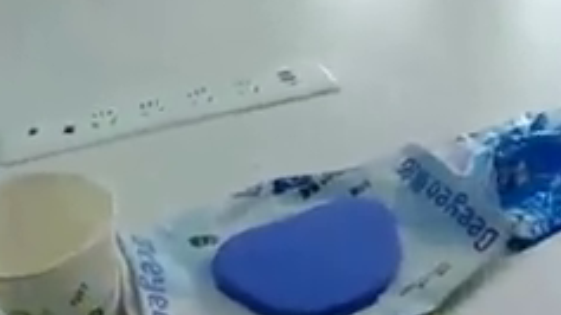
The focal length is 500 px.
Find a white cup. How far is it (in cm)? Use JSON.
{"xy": [36, 245], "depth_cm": 20.6}
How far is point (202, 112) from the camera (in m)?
0.41
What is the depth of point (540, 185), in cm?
29.3
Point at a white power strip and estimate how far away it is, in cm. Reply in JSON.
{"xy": [24, 140], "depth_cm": 39.9}
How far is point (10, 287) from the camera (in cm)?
17.8
